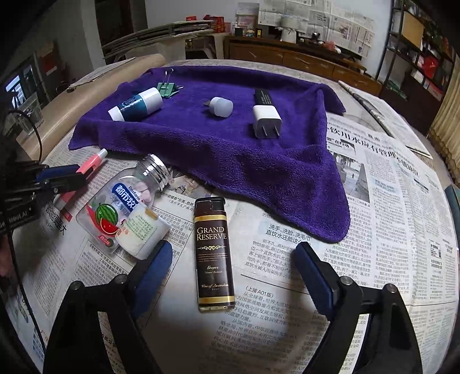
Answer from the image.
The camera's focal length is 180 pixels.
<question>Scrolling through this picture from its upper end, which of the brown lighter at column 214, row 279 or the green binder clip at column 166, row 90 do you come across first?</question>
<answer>the green binder clip</answer>
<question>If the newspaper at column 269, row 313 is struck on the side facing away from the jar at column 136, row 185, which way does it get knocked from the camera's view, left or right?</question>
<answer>left</answer>
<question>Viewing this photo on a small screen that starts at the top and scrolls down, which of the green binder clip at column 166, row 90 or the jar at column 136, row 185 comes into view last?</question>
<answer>the jar</answer>
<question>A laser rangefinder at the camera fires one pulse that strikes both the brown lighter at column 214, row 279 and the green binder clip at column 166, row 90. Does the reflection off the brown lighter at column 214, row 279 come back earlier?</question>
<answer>yes</answer>
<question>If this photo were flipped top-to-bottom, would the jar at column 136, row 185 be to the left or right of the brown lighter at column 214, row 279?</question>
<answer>left</answer>
